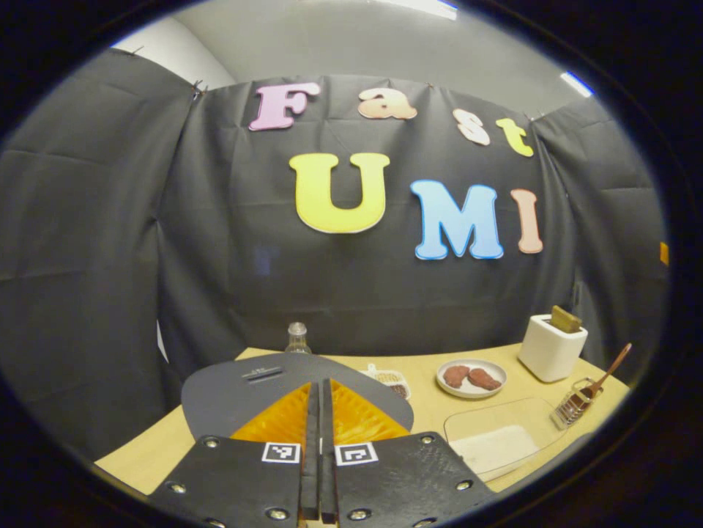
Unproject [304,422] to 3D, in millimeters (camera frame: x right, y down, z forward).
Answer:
(-20, 87, 88)

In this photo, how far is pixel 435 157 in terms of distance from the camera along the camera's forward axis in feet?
2.646

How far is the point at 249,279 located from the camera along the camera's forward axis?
726 millimetres

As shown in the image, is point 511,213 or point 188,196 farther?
point 511,213

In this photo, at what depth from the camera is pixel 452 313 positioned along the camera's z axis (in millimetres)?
779

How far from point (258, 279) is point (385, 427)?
0.723m

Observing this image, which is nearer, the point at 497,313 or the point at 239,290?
the point at 239,290

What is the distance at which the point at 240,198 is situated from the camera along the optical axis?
73.6cm

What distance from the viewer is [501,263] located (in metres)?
0.798

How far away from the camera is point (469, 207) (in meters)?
0.795

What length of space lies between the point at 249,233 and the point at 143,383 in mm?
773

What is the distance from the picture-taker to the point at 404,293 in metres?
0.769

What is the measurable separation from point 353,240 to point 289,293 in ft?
0.947

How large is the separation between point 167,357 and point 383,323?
0.898 metres

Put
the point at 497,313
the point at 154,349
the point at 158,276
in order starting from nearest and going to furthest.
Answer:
1. the point at 154,349
2. the point at 158,276
3. the point at 497,313

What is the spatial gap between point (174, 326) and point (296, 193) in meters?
0.742

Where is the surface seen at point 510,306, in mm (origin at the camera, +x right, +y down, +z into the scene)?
(667, 190, 797)

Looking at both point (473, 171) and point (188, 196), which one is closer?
point (188, 196)

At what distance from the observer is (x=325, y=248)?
2.470 ft

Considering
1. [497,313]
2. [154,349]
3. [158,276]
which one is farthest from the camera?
[497,313]

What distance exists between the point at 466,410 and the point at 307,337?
0.556 metres

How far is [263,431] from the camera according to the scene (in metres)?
0.074

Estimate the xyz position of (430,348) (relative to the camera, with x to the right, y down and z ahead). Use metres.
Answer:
(0.299, 0.344, 0.772)
